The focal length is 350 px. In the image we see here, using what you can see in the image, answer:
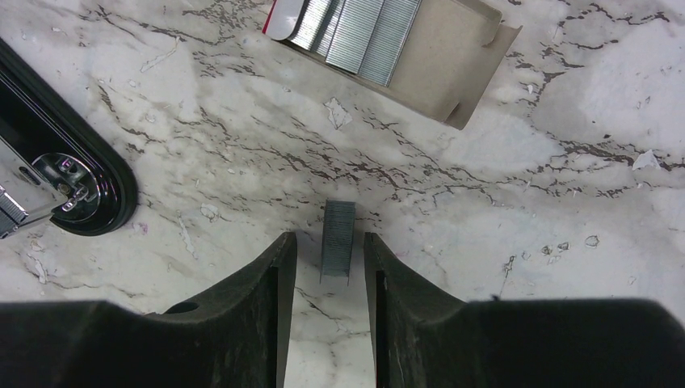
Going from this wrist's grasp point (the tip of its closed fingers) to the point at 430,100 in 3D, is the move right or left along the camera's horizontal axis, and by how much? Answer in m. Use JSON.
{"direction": "right", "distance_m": 0.037}

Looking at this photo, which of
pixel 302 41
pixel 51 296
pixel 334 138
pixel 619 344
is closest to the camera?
pixel 619 344

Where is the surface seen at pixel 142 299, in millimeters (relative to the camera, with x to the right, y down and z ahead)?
(-97, 49, 166)

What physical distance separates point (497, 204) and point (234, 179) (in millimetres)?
110

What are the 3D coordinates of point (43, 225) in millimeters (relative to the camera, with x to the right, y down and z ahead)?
(-135, 13, 155)

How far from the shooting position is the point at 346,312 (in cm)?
16.5

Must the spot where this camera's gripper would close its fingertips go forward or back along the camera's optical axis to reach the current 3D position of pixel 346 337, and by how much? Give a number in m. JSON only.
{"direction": "forward", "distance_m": 0.020}

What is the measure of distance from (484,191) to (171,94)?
0.130m

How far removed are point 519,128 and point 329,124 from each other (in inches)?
2.90

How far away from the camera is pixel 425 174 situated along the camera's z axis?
0.142m

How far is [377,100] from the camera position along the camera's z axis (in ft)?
0.436

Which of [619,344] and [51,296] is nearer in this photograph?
[619,344]

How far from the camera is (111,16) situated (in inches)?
4.97

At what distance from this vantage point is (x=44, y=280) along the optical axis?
0.165 m

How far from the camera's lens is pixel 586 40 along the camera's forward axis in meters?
0.124

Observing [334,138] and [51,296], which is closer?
[334,138]

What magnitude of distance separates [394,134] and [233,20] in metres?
0.072

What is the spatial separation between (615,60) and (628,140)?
0.031 metres

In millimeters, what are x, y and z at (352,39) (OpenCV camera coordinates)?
(3, -53, 118)

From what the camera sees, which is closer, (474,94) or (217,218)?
(474,94)

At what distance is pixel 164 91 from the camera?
134 millimetres

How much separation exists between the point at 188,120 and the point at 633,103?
0.560 ft

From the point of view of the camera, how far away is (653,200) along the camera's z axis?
0.142m

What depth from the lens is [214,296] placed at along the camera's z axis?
0.081 m

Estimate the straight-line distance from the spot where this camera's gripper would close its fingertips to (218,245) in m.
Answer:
0.051

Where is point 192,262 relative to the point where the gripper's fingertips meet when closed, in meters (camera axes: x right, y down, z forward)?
(-0.064, 0.011, 0.009)

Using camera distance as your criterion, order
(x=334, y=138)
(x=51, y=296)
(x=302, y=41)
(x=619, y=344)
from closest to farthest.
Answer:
(x=619, y=344)
(x=302, y=41)
(x=334, y=138)
(x=51, y=296)
